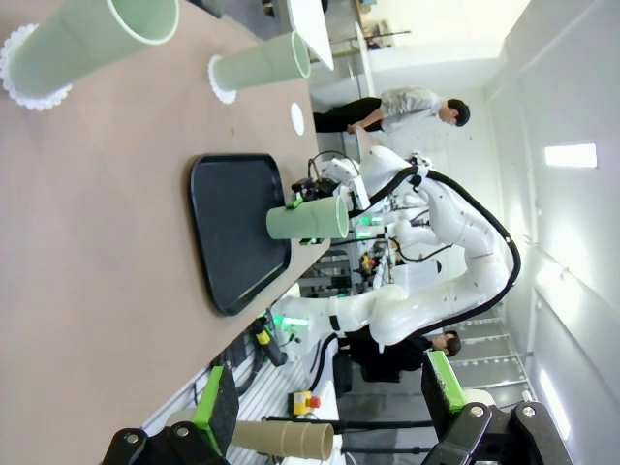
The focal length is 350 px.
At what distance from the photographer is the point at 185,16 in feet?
1.619

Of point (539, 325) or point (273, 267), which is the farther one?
point (539, 325)

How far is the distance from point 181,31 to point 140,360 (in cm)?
50.1

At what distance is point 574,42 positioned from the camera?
2.039 m

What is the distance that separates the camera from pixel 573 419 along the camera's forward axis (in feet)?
7.804

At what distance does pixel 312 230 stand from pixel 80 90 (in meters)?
0.495

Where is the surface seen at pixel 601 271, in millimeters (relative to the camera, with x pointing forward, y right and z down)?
(2208, 2443, 281)

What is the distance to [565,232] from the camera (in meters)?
2.848

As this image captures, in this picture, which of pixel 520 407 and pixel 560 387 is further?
pixel 560 387

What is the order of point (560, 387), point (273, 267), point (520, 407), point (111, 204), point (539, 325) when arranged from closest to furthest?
point (520, 407), point (111, 204), point (273, 267), point (560, 387), point (539, 325)

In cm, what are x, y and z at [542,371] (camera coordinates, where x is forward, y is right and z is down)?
(322.8, 268.6, 153.8)

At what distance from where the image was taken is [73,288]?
297 mm

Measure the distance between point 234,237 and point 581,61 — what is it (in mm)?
3176

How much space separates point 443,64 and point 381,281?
8.648 feet

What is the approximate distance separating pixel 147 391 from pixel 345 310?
0.752m

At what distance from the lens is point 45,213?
0.888 feet

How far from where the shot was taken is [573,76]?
7.332 feet

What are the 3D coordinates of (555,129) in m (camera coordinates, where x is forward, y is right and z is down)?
(2.782, 2.454, -1.082)

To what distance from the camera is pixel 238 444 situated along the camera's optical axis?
2.376 ft

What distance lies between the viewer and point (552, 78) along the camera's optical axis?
8.557 ft

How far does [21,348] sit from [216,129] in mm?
466

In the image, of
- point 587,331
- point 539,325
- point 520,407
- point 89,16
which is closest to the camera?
point 520,407
